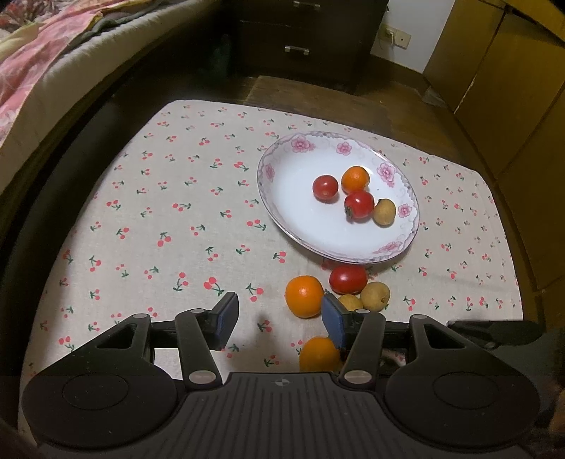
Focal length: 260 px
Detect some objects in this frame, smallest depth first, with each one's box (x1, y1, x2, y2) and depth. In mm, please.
1. orange fruit: [299, 337, 340, 372]; 187 mm
2. orange fruit: [285, 275, 324, 318]; 209 mm
3. red tomato: [329, 265, 368, 294]; 230 mm
4. red tomato: [344, 191, 375, 219]; 268 mm
5. red tomato: [312, 175, 339, 201]; 276 mm
6. orange fruit: [341, 166, 370, 194]; 282 mm
7. white floral bowl: [257, 131, 419, 264]; 300 mm
8. dark wooden drawer cabinet: [232, 0, 388, 89]; 779 mm
9. white wall outlet: [394, 30, 411, 49]; 991 mm

